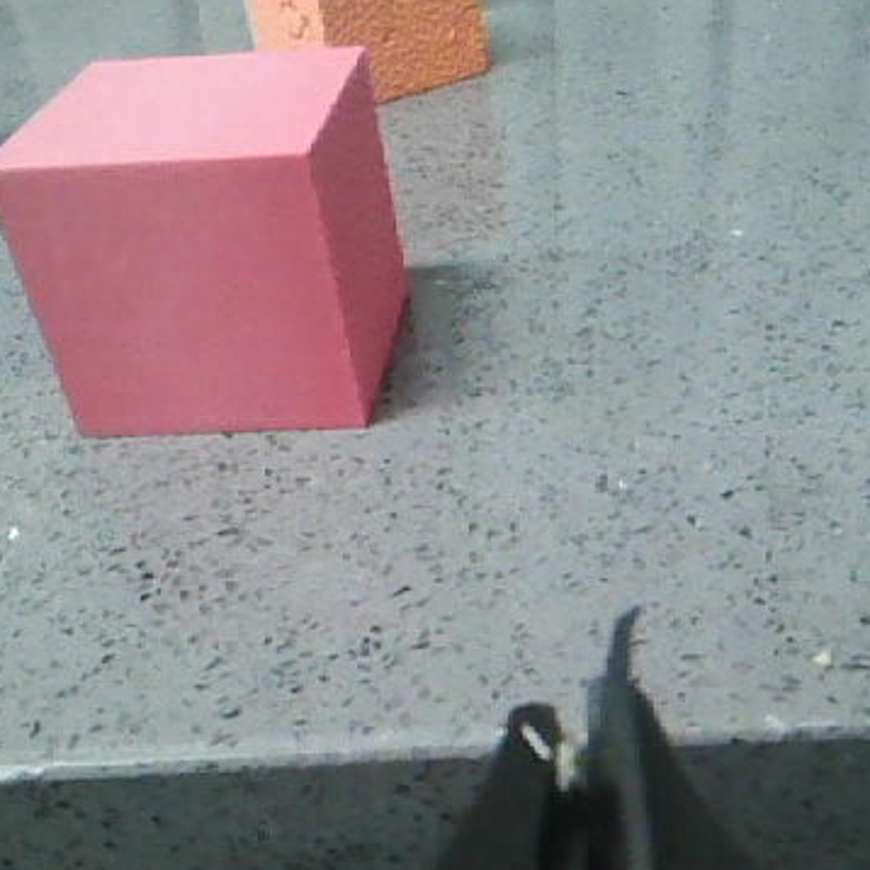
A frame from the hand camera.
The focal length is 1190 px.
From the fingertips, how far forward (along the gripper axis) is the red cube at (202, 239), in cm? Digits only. 12.7
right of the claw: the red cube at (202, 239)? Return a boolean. false
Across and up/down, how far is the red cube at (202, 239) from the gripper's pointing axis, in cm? 7.1 left and 3.2 up
